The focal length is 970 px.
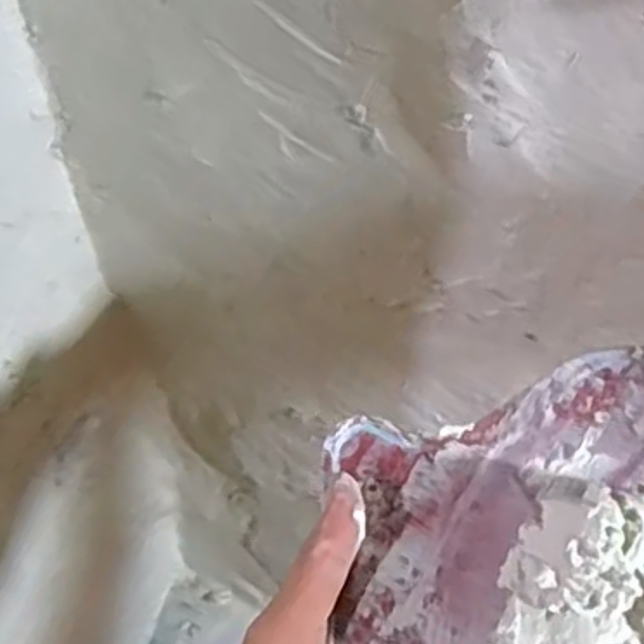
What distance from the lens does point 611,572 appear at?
0.269 metres

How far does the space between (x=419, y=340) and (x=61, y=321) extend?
0.650ft

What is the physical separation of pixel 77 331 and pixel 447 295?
8.71 inches

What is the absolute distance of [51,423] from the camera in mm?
552

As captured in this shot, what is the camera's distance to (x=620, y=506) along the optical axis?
28.7 centimetres

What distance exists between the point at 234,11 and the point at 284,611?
0.225 m

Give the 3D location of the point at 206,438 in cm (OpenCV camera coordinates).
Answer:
(-7.5, 7.7, 62.8)

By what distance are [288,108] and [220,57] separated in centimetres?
3.3

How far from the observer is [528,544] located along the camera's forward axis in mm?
288

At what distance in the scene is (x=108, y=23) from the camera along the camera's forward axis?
1.376 feet

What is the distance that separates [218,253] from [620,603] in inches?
11.52

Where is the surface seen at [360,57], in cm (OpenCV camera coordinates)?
(1.4, -9.6, 36.7)

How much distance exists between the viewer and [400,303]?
0.446 m

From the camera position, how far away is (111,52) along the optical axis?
16.92 inches

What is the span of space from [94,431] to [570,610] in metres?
0.389

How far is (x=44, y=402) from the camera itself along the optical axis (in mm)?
539

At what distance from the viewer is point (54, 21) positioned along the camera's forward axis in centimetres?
43.0

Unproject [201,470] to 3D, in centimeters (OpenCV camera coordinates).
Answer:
(-8.9, 11.1, 71.1)
